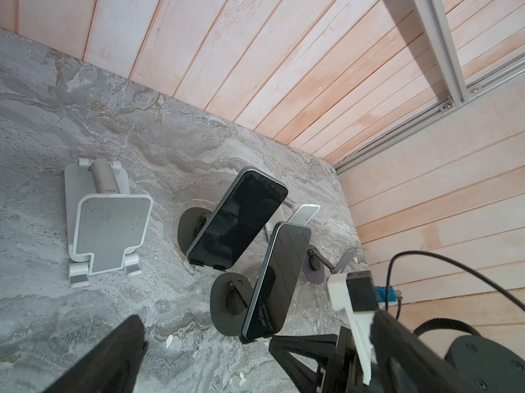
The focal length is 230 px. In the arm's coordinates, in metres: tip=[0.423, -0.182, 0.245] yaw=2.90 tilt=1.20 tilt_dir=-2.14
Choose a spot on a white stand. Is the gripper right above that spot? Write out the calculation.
White stand: pixel (108, 213)
Where the gripper would land: (109, 353)
Offset right in the picture ≈ -0.051 m
Offset up in the picture ≈ 0.103 m
Picture right, in the arm's axes = (cos(yaw), sin(yaw)) = (cos(2.90), sin(2.90)) = (-0.971, 0.239)
Picture up, in the arm's axes = (-sin(yaw), cos(yaw)) = (-0.239, -0.971)
Move = offset right × picture right + offset up × picture up = -0.051 × (-0.971, 0.239) + 0.103 × (-0.239, -0.971) = (0.025, -0.112) m
Goal = tip + move = (0.423, -0.182) + (0.025, -0.112) = (0.448, -0.294) m
Distance to move = √(0.025² + (-0.112)²) = 0.115 m
Lined up (within 0.02 m)? 0.115 ≥ 0.02, so no
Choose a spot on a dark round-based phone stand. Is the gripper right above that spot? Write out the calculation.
Dark round-based phone stand: pixel (195, 216)
Where the gripper would land: (109, 353)
Offset right in the picture ≈ 0.066 m
Offset up in the picture ≈ 0.171 m
Picture right, in the arm's axes = (cos(yaw), sin(yaw)) = (cos(2.90), sin(2.90)) = (-0.971, 0.239)
Picture up, in the arm's axes = (-sin(yaw), cos(yaw)) = (-0.239, -0.971)
Move = offset right × picture right + offset up × picture up = 0.066 × (-0.971, 0.239) + 0.171 × (-0.239, -0.971) = (-0.105, -0.150) m
Goal = tip + move = (0.423, -0.182) + (-0.105, -0.150) = (0.318, -0.332) m
Distance to move = √((-0.105)² + (-0.150)²) = 0.183 m
Lined up (within 0.02 m)? 0.183 ≥ 0.02, so no
